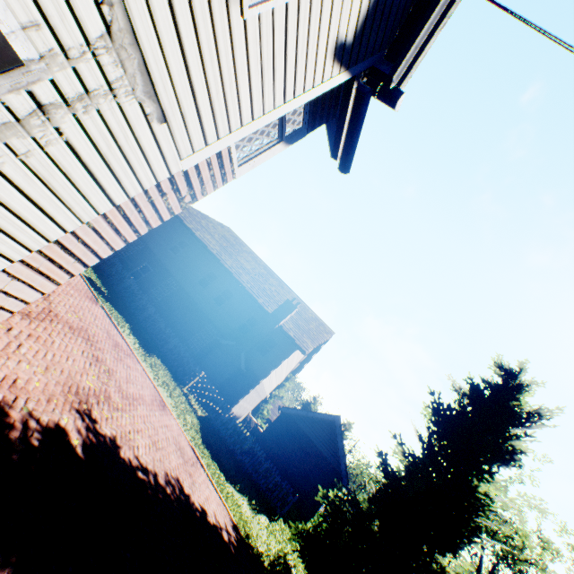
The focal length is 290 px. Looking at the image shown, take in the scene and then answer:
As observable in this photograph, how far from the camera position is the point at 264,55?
292cm

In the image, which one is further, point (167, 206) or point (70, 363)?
point (70, 363)

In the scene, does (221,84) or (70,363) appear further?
(70,363)

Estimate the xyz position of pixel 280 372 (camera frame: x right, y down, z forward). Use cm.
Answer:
(-54, 687, 2303)

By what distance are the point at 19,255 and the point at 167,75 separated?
2078mm

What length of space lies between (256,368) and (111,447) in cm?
1367

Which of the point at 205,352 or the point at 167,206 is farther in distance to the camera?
the point at 205,352

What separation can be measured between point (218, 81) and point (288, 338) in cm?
1855

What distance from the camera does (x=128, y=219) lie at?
3811 mm

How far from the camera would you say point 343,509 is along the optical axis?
1217 cm

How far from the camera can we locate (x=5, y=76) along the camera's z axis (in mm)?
1798

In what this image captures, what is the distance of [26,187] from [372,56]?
4491 mm

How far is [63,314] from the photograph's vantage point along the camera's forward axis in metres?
8.59

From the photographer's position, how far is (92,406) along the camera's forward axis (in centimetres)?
661

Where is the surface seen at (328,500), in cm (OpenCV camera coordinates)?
(181, 929, 1247)

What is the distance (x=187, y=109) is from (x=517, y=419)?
16.5 metres

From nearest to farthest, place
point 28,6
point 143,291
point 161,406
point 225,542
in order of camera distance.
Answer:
point 28,6
point 225,542
point 161,406
point 143,291

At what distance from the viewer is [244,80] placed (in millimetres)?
2959

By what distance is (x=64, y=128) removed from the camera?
219 centimetres

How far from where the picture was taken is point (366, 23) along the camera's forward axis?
358 cm

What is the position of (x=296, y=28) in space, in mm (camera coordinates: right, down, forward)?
(97, -2668, 2959)

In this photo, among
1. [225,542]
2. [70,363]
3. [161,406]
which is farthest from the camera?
[161,406]

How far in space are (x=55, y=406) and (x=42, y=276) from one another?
3.35 metres
